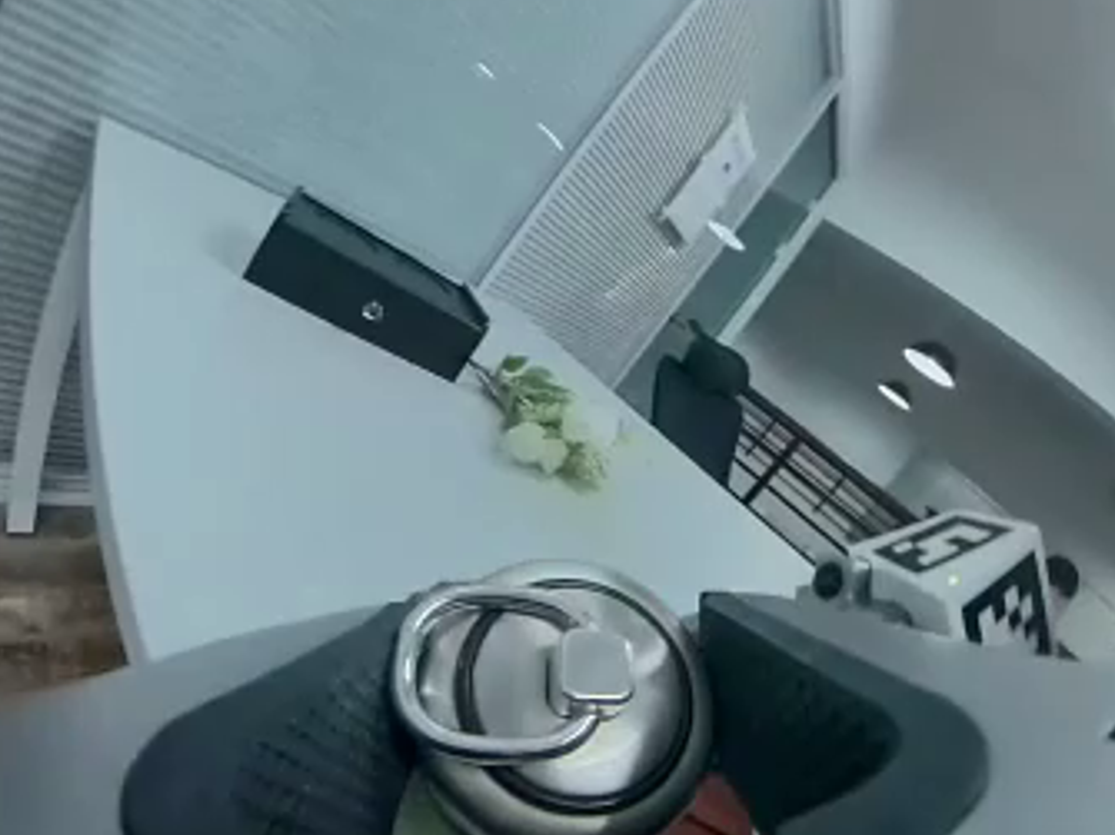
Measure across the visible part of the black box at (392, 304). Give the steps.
True size ≈ 23.6 cm
Edge pixels: (270, 233), (474, 351)
Size in pixels = √((474 - 270)² + (351 - 233)²) = 236 px
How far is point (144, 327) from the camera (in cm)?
26.8
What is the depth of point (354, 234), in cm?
53.1
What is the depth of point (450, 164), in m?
0.988
